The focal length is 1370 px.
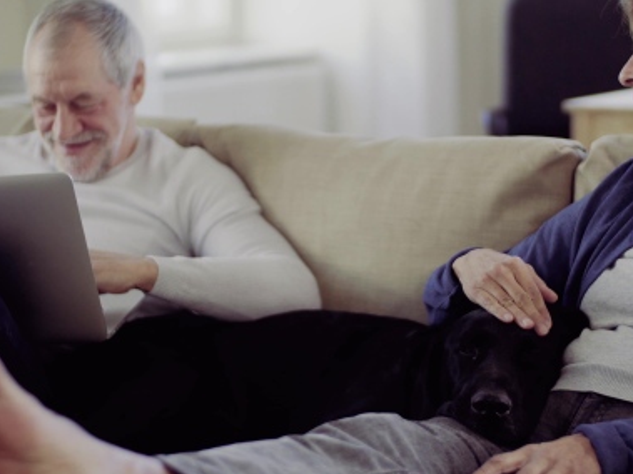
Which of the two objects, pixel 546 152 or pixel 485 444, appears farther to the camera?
pixel 546 152

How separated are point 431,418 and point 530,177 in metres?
0.53

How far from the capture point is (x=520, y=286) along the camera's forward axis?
1.76 m

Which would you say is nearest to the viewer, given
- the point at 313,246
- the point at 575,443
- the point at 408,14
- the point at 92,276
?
the point at 575,443

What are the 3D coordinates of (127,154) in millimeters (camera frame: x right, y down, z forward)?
(-324, -142, 2362)

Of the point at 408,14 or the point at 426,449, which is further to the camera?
the point at 408,14

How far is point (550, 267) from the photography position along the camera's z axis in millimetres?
1912

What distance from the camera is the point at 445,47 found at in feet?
15.0

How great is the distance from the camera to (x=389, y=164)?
2.24 meters

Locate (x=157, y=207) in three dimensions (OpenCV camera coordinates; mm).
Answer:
(-264, -49, 2286)

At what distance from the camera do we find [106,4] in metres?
2.35

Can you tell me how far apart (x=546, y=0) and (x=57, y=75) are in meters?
1.84

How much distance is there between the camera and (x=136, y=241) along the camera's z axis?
224 centimetres

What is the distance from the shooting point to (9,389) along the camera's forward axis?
3.95ft

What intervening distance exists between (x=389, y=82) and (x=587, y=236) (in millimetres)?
2769

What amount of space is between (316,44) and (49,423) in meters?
3.54

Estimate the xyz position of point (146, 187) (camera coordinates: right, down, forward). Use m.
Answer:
(-0.29, -0.08, 2.31)

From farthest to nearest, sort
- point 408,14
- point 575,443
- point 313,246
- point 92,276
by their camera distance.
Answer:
point 408,14, point 313,246, point 92,276, point 575,443

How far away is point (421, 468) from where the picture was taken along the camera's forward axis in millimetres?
1487

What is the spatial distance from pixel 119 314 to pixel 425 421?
668mm

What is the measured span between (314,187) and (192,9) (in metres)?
2.48

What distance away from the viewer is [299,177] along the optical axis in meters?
2.31

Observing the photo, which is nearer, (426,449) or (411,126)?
(426,449)
